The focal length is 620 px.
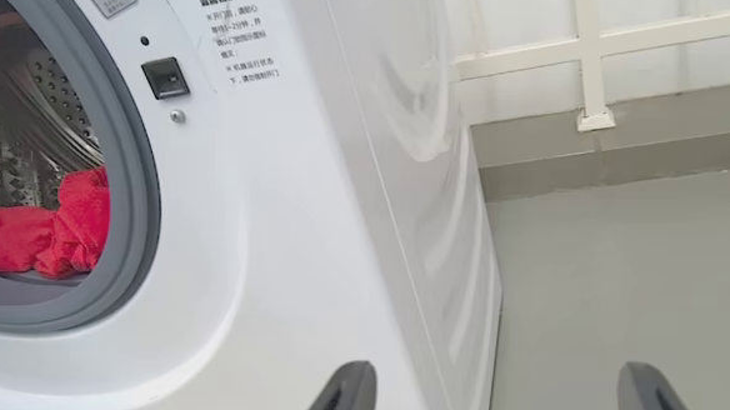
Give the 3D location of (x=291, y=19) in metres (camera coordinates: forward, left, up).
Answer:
(0.369, 0.037, 0.097)

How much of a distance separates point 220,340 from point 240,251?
8.4 cm

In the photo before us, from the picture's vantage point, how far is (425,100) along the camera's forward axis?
62.4cm

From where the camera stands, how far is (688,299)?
81.4cm

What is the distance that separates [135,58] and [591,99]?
1064mm

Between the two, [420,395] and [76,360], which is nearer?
[420,395]

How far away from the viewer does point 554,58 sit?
1289 mm

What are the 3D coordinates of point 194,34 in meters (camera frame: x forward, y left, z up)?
(0.385, 0.092, 0.090)

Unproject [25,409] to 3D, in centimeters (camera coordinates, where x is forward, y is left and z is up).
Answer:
(59.5, 31.1, -18.9)

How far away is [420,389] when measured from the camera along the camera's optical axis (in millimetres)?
469

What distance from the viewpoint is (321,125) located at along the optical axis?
39.0 centimetres

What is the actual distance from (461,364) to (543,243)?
0.526m

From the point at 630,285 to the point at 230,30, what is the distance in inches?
28.60

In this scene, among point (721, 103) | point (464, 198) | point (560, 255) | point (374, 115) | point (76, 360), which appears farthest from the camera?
point (721, 103)

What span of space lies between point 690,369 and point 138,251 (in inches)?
24.46

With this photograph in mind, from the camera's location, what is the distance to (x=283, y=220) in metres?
0.424

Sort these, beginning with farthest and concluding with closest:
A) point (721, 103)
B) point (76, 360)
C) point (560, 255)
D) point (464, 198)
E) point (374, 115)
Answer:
1. point (721, 103)
2. point (560, 255)
3. point (464, 198)
4. point (76, 360)
5. point (374, 115)

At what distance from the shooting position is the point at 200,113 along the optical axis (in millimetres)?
428

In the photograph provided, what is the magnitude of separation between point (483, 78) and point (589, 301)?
67.7 centimetres

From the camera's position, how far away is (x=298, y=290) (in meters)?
0.447

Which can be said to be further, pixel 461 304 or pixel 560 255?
pixel 560 255

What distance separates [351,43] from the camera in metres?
0.445

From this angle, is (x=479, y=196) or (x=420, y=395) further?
(x=479, y=196)
